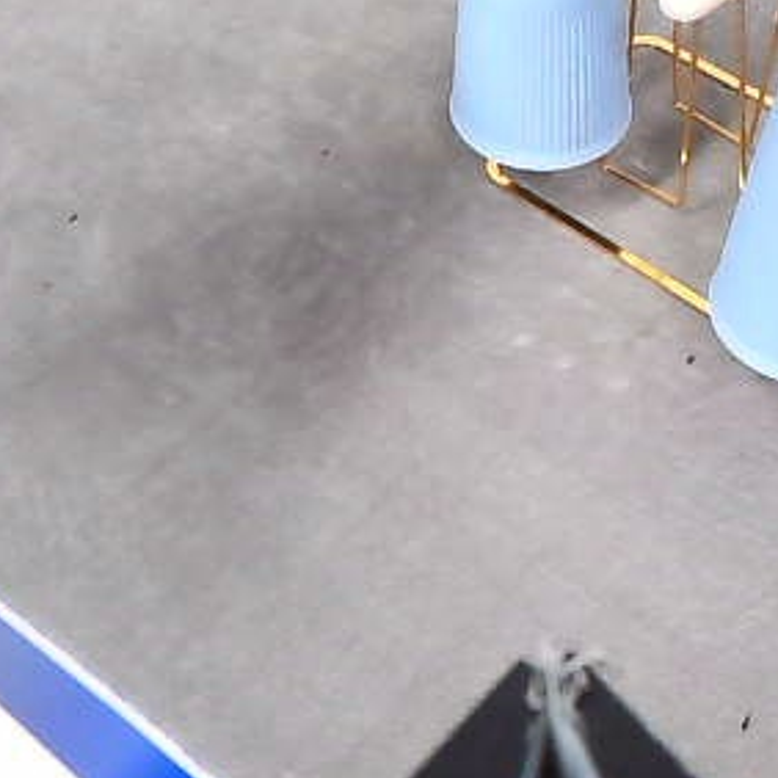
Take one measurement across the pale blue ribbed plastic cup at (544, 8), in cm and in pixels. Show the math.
Actual span ≈ 6.5 cm
Edges: (459, 8), (624, 8)
Span in pixels = 624 − 459 = 165 px
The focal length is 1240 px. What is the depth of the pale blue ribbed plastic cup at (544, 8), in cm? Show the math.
Depth = focal length × actual span ÷ span in pixels = 1240 × 6.5 ÷ 165 = 48.8 cm
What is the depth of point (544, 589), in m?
0.48
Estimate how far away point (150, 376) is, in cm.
53.3
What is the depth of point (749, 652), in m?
0.46
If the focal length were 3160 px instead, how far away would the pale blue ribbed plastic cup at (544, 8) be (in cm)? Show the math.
Depth = focal length × actual span ÷ span in pixels = 3160 × 6.5 ÷ 165 = 124.5 cm
